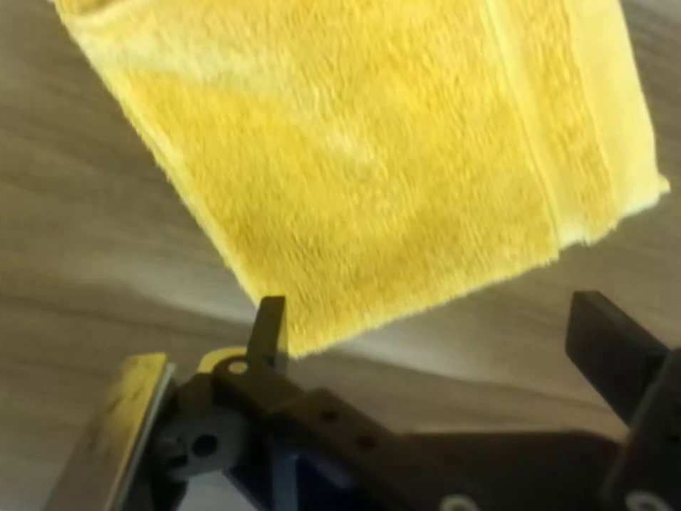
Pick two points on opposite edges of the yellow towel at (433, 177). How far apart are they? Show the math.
Real span ≈ 20.3 cm
Opposite edges: (169, 177), (662, 177)
Span in pixels = 662 - 169 = 493 px
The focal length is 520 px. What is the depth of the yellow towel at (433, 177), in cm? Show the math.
Distance = focal length × real span / span in pixels = 520 × 20.3 / 493 = 21.4 cm
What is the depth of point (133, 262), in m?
0.229
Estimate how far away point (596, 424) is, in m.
0.280
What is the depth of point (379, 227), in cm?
22.2
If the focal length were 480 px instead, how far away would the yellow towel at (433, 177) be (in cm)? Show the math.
Distance = focal length × real span / span in pixels = 480 × 20.3 / 493 = 19.8 cm
